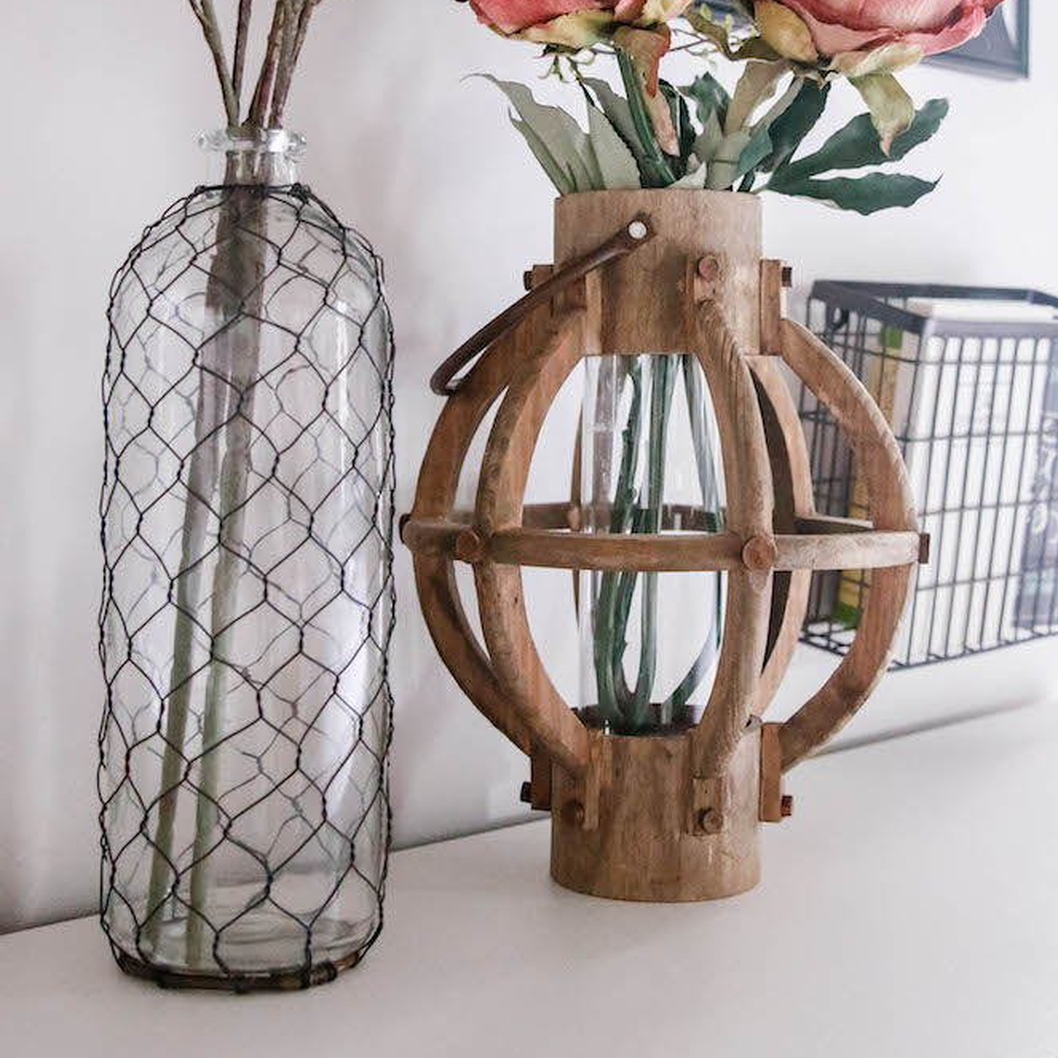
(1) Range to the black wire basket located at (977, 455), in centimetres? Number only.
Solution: 138.0
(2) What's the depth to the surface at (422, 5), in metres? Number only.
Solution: 1.196
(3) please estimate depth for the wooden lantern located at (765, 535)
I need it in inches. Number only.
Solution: 38.6
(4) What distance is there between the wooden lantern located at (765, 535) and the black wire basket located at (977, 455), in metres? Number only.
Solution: 0.422
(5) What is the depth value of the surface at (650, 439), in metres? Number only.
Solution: 1.052
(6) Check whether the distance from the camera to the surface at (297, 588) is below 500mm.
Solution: No
